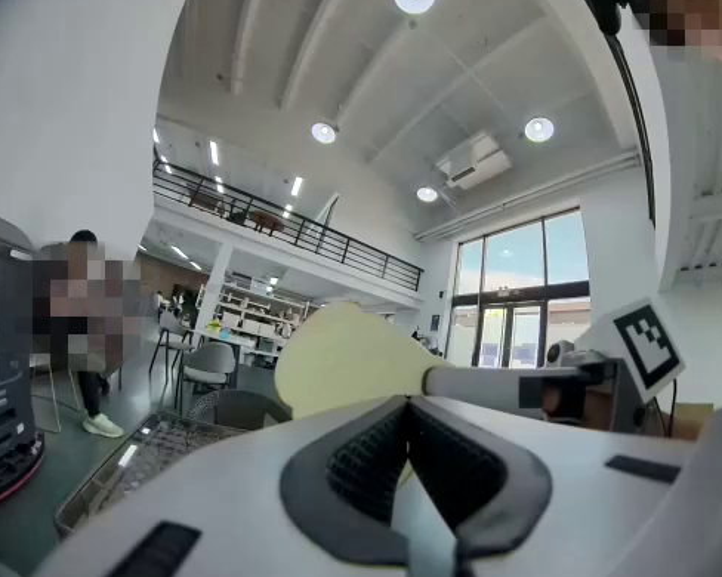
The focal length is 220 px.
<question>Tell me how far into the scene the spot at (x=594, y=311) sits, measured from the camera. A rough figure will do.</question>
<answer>253 centimetres</answer>
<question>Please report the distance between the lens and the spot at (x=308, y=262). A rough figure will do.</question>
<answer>518 centimetres</answer>
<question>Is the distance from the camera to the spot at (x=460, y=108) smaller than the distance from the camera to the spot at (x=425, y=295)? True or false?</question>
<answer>true</answer>
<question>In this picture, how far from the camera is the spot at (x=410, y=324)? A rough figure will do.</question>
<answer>658 centimetres</answer>
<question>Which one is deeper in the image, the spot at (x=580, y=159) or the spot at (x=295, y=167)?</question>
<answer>the spot at (x=295, y=167)</answer>
